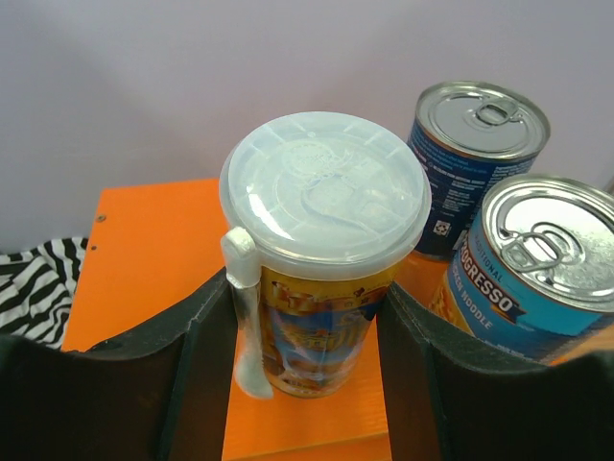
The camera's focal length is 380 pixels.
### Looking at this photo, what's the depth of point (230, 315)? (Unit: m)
~0.119 metres

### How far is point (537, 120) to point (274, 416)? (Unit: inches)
~10.1 inches

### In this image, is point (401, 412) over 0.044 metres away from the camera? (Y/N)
Y

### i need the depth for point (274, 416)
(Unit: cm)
~23.3 centimetres

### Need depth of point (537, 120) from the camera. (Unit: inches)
~9.6 inches

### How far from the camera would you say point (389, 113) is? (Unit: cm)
~55.5 centimetres

